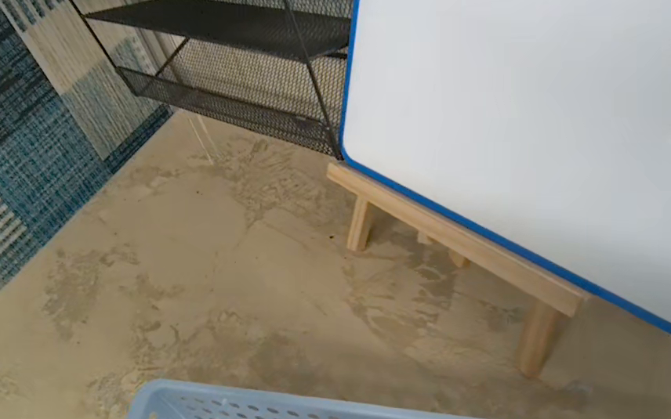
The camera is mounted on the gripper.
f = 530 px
Answer this for the image: the spot at (489, 64) closer to the camera than the spot at (389, 166)? (Y/N)
Y
Kindly provide the distance between the spot at (491, 9) and the spot at (632, 272). Report lengths in mm.
168 mm
distance the spot at (121, 382) and the spot at (489, 64)
Report lengths in mm.
405 mm
In this picture, how far from the camera is the spot at (43, 400)? Report lengths in mm.
482 mm
distance camera the spot at (491, 9)
Report lengths in mm.
356 mm
is the spot at (214, 401) nearer to camera compared to the spot at (121, 382)
(Y/N)
Y
Guess how far the spot at (632, 272) is from the lens. Report lengths in mm.
333 mm
